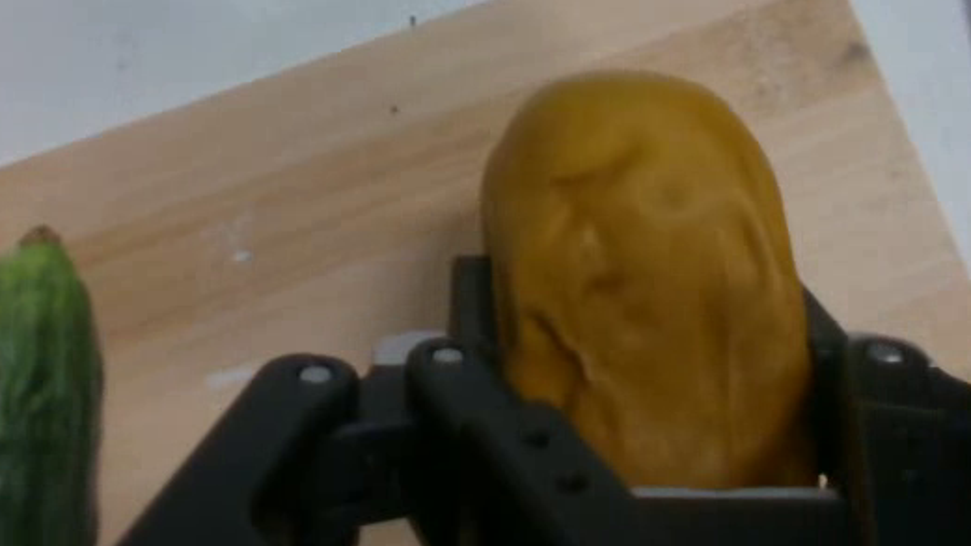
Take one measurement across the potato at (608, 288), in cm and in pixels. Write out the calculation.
Real span ≈ 4.1 cm
Edges: (495, 301), (795, 268)
Apparent span = √((795 − 495)² + (301 − 268)²) = 302 px
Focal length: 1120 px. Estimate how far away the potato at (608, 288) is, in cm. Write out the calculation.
Depth = focal length × real span ÷ apparent span = 1120 × 4.1 ÷ 302 = 15.2 cm
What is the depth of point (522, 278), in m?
0.151
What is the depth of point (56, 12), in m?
0.261
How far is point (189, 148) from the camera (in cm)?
24.8
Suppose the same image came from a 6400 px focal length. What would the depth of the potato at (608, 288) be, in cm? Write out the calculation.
Depth = focal length × real span ÷ apparent span = 6400 × 4.1 ÷ 302 = 86.9 cm
